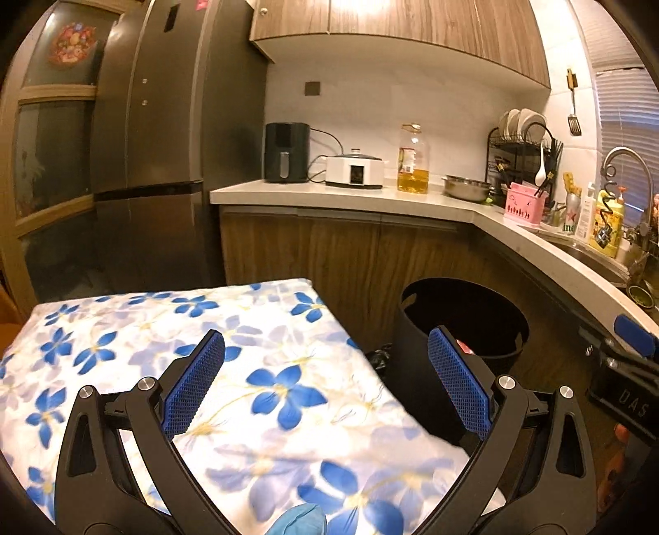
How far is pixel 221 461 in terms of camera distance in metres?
0.17

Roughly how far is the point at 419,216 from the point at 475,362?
2.651 feet

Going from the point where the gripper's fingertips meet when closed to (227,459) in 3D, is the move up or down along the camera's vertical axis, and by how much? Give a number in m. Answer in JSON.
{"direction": "down", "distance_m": 0.161}

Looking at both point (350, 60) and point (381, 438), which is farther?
point (350, 60)

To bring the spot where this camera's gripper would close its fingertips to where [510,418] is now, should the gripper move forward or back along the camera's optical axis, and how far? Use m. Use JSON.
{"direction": "back", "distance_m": 0.082}

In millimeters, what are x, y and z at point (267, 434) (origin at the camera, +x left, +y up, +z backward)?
(63, -181, -214)

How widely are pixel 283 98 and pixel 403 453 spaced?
153.0 centimetres

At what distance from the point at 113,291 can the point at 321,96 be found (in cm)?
157.1

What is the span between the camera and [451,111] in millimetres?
1099

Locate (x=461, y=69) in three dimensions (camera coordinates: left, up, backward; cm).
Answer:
(-71.0, 101.5, -88.2)

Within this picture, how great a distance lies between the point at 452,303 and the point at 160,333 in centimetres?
52.8

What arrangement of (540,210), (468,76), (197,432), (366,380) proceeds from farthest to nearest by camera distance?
(468,76) → (540,210) → (366,380) → (197,432)

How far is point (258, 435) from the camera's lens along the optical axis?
0.21 m

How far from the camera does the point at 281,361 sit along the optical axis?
33.1 centimetres

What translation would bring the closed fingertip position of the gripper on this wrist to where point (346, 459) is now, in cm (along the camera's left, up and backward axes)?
(-2.0, -16.4, -6.3)

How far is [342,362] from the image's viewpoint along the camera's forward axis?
343mm

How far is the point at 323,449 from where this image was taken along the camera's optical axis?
0.672 feet

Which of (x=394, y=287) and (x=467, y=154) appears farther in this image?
(x=467, y=154)

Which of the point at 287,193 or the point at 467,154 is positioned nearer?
the point at 287,193

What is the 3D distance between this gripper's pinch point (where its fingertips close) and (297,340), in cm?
27.2

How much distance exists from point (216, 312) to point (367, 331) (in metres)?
0.74

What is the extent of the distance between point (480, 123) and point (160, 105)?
1.58 meters

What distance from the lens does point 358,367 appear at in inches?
13.30

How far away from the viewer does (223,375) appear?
27.9cm

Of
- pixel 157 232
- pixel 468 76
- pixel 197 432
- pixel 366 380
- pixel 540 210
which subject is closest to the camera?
pixel 197 432

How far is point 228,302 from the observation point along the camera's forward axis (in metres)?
0.47

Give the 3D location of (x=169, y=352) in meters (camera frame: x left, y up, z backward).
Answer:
(0.231, -0.132, -0.300)
